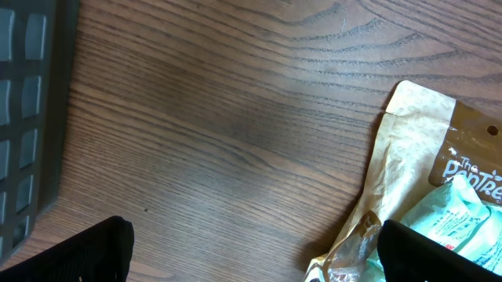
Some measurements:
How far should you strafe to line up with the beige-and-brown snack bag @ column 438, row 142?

right by 13.9 cm

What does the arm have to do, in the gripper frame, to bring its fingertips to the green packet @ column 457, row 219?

right by 13.0 cm, down by 4.1 cm, forward by 5.0 cm

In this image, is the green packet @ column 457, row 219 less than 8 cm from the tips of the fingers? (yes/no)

no

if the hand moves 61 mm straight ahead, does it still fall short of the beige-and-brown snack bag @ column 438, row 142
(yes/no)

yes

